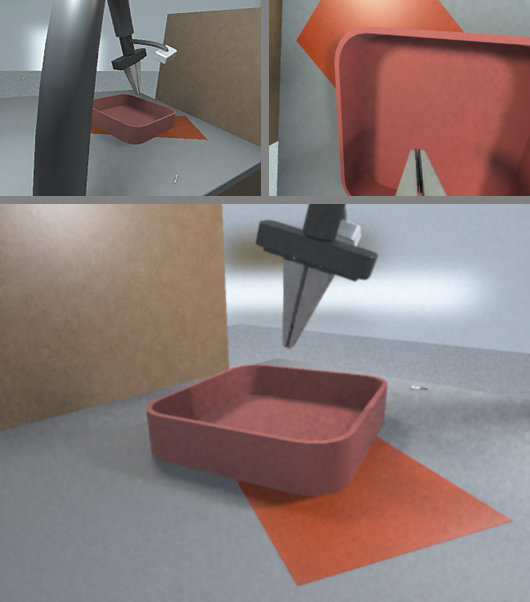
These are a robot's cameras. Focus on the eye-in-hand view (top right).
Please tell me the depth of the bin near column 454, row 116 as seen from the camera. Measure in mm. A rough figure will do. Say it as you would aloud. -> Two hundred fifty-eight millimetres
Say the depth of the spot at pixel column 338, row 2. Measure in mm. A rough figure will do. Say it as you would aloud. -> Two hundred seventy-six millimetres
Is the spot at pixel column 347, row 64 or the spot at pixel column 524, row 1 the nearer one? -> The spot at pixel column 524, row 1
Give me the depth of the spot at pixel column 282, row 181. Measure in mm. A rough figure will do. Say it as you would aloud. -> Four hundred sixty-seven millimetres
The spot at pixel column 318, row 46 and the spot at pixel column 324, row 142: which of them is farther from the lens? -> The spot at pixel column 324, row 142
